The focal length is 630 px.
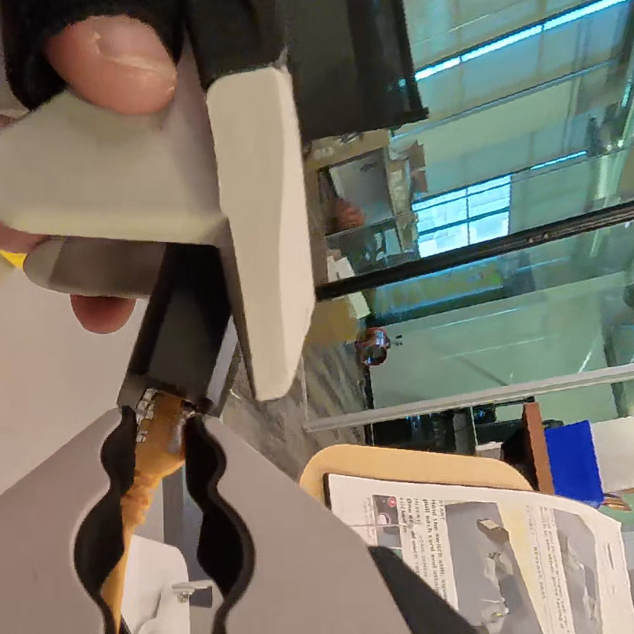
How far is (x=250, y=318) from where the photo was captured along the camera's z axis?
0.120 m

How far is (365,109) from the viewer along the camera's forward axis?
1.395 meters

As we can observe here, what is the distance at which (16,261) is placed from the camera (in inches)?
16.99

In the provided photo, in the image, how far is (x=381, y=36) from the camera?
148.7cm
